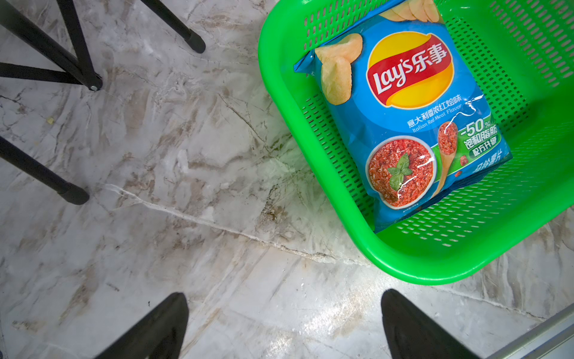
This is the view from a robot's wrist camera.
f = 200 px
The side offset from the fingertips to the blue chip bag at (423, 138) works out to 5.0in to the right.
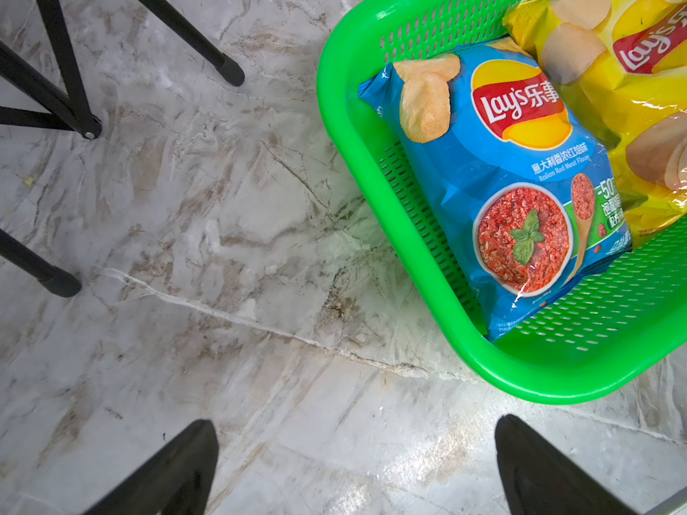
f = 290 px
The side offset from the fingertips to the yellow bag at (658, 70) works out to 8.2in to the right.
